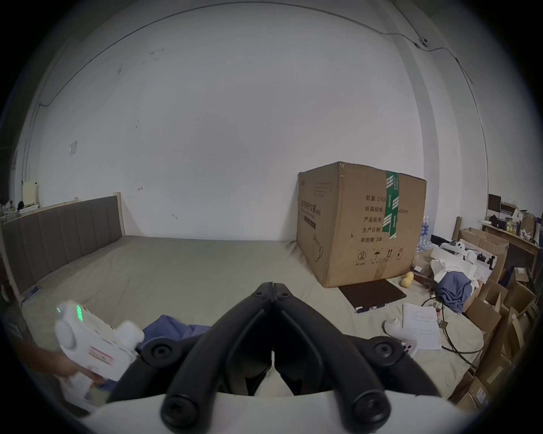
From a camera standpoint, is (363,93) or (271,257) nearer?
(271,257)

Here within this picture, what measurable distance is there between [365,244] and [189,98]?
1465 mm

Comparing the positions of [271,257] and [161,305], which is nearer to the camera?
[161,305]

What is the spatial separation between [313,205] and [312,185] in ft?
0.356

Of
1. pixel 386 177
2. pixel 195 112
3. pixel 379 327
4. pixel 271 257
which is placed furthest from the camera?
pixel 195 112

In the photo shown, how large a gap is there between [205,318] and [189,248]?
0.618m

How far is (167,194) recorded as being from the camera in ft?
3.434

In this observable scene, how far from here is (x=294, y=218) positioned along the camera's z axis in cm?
116.5

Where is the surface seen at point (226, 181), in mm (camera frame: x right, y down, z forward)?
(-313, -247, 1073)

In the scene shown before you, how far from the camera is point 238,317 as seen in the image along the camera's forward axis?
6.9 centimetres

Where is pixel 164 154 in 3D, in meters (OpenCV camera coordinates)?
(-0.808, -0.471, 0.984)

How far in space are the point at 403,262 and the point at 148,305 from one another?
1.097m

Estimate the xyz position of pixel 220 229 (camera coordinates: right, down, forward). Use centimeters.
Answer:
(-37.2, 9.1, 113.3)

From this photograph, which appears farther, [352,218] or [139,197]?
[139,197]

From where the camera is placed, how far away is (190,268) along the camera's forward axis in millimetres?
688

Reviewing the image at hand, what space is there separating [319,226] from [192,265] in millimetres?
639

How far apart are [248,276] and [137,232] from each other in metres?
1.133

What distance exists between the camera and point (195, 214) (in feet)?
3.600

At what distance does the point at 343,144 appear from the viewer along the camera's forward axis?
1.073 meters

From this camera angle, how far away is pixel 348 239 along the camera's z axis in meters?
0.554

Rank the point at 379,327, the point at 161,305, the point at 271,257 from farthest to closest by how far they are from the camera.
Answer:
the point at 271,257, the point at 161,305, the point at 379,327

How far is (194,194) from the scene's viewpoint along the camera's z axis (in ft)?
3.506

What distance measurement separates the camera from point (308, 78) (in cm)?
94.1
